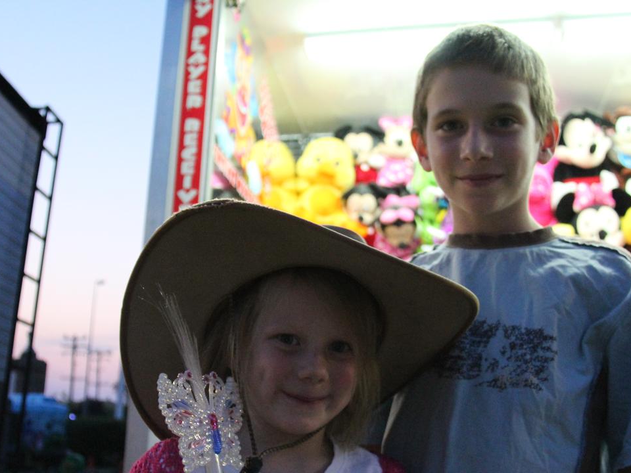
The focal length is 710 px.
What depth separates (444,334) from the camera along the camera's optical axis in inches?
46.8

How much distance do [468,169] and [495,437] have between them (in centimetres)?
43

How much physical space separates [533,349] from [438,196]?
3174 millimetres

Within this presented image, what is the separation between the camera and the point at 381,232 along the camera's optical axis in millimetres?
4183

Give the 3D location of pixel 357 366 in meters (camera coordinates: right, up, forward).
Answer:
(0.07, -0.21, 1.16)

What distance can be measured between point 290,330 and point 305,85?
3495 mm

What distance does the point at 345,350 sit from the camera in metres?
1.14

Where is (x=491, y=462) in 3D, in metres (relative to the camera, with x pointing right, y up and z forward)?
(0.26, -0.34, 1.06)

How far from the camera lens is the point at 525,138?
1.19 meters

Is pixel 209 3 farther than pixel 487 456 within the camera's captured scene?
Yes

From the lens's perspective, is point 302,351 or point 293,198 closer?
point 302,351

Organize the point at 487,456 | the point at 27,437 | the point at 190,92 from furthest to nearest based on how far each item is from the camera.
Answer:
the point at 27,437 > the point at 190,92 > the point at 487,456

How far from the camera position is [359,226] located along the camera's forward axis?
167 inches

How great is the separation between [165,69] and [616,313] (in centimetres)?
224

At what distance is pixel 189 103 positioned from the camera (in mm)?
2828

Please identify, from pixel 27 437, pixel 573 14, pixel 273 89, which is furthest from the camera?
pixel 27 437

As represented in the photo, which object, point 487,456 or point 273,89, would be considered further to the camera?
point 273,89

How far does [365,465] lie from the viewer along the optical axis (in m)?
1.13

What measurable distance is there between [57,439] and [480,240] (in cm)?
1219

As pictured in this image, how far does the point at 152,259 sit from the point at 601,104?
167 inches

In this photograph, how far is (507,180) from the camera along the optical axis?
118cm

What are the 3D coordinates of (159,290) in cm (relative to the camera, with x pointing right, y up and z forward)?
(-25, -9, 113)

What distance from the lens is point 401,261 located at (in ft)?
3.54
